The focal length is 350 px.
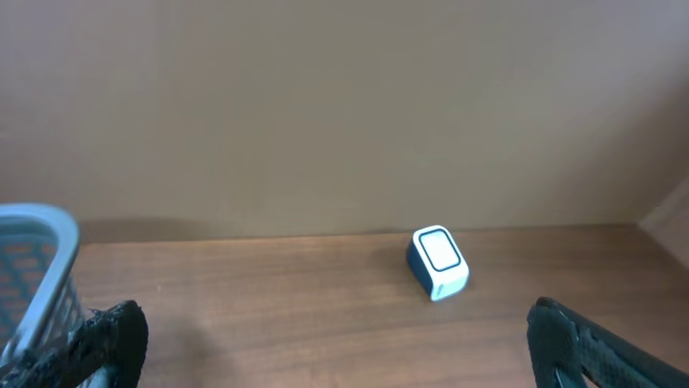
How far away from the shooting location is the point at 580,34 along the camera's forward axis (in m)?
0.555

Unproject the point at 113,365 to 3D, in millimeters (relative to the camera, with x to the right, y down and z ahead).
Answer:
(-53, 39, 80)

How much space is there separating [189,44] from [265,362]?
48.3 cm

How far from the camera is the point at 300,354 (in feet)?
1.872

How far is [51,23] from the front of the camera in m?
0.433

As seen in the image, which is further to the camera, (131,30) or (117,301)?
(117,301)

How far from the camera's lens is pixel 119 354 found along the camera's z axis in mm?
81

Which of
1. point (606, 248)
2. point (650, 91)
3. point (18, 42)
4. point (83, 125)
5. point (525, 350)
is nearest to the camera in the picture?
point (525, 350)

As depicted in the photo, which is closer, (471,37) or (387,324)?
(471,37)

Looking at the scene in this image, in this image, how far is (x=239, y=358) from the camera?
554 mm

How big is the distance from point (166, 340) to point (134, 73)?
0.410 m

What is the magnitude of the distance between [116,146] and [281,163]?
0.263 meters

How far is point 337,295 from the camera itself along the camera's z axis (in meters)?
0.666

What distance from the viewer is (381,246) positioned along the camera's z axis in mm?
774

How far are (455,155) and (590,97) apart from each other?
264 millimetres

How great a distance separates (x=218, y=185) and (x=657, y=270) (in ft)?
3.301

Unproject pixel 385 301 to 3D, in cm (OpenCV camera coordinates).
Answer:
(7.7, 20.4, 66.6)

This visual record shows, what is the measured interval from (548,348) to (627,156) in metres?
0.911

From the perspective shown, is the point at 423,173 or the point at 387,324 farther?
the point at 423,173

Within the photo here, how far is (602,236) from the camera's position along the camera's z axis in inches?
35.00

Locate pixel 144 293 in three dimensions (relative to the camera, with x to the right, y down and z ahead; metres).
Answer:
(-0.354, 0.175, 0.619)

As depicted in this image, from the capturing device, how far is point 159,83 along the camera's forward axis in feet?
1.652

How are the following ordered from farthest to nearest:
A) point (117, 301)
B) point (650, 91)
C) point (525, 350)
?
point (650, 91), point (117, 301), point (525, 350)
